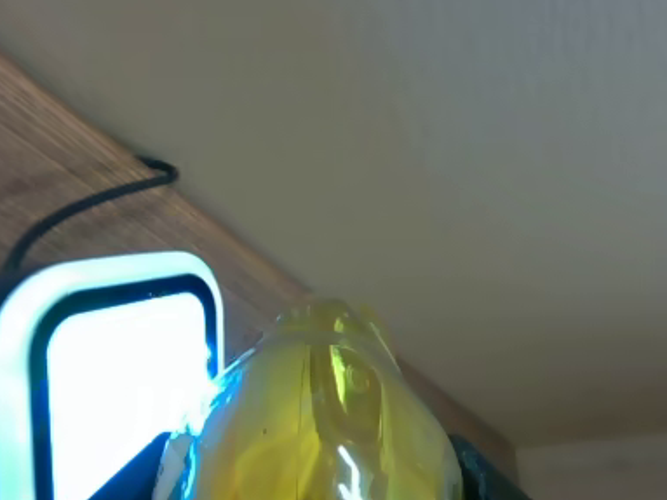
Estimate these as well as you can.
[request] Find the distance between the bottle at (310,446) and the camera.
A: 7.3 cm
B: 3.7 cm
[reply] A
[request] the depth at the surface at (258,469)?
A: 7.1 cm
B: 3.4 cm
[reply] A
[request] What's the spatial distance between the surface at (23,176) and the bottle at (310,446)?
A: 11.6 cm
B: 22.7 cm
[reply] B
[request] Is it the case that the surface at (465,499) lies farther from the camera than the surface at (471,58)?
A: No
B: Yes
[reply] A
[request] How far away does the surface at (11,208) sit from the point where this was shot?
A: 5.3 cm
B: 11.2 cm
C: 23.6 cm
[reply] C
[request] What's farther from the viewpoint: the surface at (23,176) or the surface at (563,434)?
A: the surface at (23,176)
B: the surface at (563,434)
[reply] B
